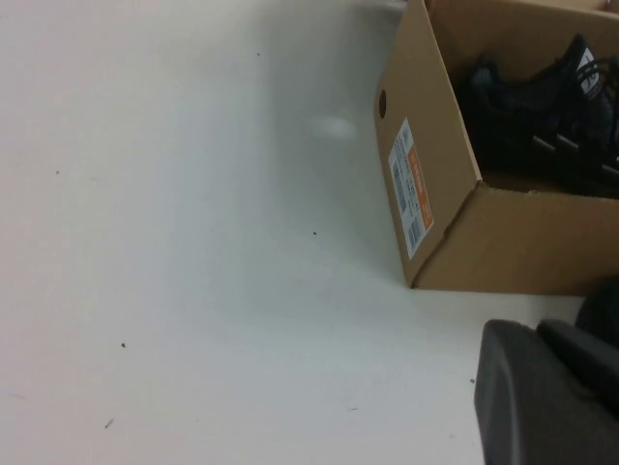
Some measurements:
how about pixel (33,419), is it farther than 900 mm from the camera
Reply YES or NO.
NO
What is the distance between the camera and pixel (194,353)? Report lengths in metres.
0.394
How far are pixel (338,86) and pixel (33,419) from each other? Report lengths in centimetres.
39.9
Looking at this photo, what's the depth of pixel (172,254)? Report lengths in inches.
17.1
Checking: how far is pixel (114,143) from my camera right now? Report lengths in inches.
19.0
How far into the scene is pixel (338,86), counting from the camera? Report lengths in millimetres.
583
